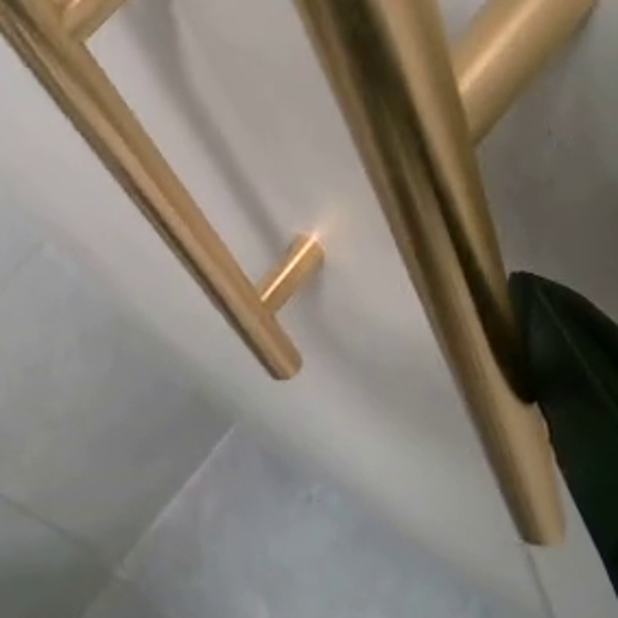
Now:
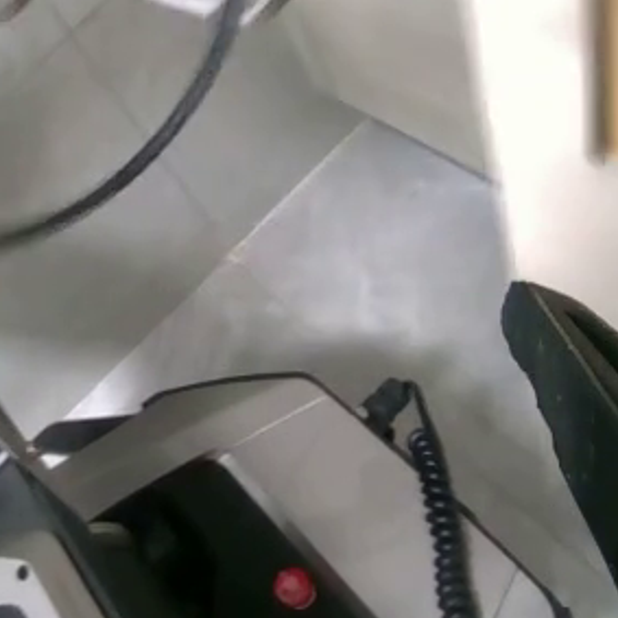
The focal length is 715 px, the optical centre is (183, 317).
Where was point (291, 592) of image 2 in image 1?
out of view
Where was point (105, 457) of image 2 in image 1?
out of view
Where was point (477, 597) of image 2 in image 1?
out of view
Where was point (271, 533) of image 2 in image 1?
out of view
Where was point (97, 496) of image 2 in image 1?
out of view
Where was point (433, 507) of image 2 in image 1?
out of view
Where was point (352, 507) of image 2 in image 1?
out of view
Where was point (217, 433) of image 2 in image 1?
out of view
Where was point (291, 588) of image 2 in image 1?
out of view
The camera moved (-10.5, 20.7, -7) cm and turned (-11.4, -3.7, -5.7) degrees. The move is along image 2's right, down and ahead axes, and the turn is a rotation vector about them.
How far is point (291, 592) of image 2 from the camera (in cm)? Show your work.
Match in image 1: out of view, so can't triangulate
Depth ~ 51.6 cm
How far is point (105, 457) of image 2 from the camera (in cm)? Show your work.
Match in image 1: out of view, so can't triangulate
Depth ~ 64.3 cm
